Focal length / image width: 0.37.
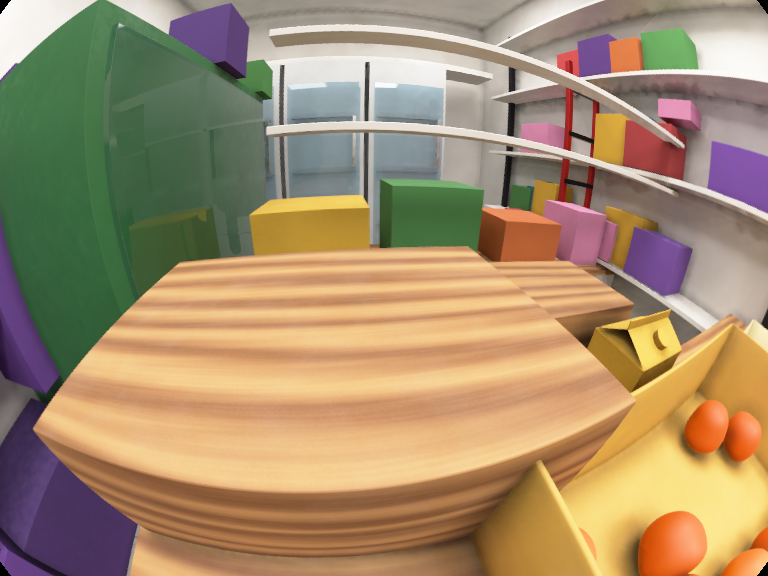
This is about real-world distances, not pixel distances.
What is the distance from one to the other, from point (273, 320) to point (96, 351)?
19.9 cm

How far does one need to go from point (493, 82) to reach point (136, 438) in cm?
359.7

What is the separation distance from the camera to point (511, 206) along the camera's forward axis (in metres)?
2.23

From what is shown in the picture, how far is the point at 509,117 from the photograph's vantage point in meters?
2.22

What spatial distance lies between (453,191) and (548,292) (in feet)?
2.35

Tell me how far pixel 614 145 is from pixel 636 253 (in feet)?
2.01

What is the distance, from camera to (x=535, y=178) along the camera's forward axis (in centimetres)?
213.6

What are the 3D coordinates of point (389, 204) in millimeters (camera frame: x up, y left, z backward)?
(327, -22, -1080)

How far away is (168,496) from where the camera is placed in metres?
0.11

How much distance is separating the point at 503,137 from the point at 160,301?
780 mm

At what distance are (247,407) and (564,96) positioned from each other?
8.325 feet

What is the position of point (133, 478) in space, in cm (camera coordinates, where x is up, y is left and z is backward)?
(-11.8, 15.6, -9.8)

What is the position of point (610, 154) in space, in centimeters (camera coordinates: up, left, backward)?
(74.8, -126.9, -111.0)

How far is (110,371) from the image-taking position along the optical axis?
15.6 cm

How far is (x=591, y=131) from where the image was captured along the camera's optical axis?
1.39 metres

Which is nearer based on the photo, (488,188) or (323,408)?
(323,408)

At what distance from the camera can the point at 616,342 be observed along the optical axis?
0.30 m

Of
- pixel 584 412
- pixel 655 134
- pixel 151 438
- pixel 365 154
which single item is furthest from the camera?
pixel 365 154

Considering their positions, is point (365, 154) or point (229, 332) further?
point (365, 154)

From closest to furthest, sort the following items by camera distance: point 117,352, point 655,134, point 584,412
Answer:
point 584,412, point 117,352, point 655,134

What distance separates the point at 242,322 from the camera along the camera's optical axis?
23.9cm

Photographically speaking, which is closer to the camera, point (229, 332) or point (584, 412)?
point (584, 412)

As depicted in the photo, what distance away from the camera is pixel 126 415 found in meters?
0.12
